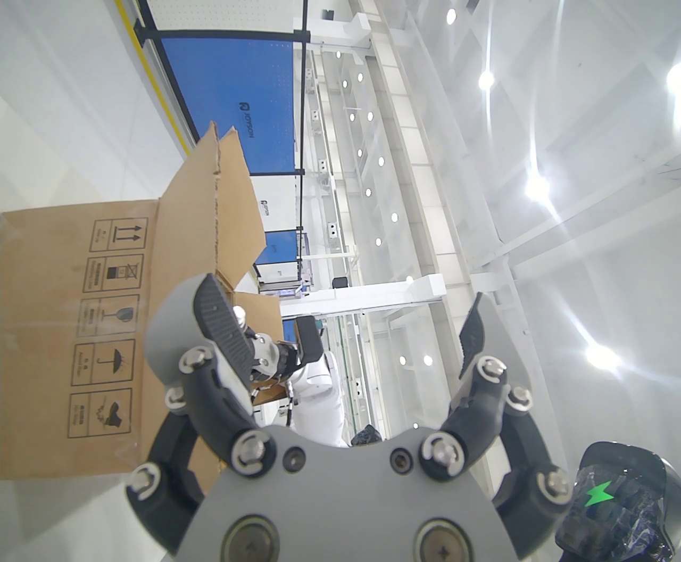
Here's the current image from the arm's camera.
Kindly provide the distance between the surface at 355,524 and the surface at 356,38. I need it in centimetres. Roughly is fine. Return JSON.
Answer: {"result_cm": 804}
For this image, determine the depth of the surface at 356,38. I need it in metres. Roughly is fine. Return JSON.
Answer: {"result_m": 5.67}
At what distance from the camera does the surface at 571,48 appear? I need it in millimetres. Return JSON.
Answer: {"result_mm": 2788}
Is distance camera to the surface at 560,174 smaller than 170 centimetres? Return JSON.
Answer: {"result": false}
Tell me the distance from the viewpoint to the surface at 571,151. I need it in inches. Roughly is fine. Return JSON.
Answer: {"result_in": 121}
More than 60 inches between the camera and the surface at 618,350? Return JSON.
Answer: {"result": true}
